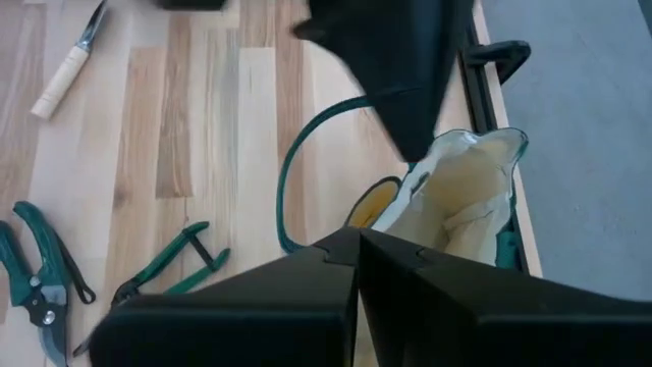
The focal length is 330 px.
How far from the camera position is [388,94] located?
133 millimetres

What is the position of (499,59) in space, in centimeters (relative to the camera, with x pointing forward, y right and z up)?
(38.6, 20.5, 14.8)

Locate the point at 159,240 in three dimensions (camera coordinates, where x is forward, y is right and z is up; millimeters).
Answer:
(338, -171, -56)

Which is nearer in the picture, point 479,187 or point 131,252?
point 479,187

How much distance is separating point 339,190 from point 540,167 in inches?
50.74

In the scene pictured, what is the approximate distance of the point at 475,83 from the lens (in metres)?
0.387

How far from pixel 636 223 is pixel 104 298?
171.9 centimetres

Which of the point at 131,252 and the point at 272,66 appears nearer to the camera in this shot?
the point at 131,252

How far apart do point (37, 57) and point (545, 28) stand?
185.1 cm

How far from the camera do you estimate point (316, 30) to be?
5.39 inches

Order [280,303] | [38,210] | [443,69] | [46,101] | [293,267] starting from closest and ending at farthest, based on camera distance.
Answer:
[280,303], [293,267], [443,69], [38,210], [46,101]

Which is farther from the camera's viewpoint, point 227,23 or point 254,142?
point 227,23

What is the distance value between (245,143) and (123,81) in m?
0.165

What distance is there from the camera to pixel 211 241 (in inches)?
13.39

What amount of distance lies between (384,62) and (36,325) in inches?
15.15

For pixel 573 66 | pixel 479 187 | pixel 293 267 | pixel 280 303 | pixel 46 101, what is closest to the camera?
pixel 280 303

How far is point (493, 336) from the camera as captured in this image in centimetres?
4.1

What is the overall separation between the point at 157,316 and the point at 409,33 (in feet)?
0.400

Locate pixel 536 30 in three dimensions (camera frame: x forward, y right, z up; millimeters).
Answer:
(1506, 967, 712)

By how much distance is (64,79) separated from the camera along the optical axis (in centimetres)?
37.0

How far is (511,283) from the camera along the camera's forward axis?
0.054m

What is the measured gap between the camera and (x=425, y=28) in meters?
0.122

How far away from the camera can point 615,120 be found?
4.590 ft
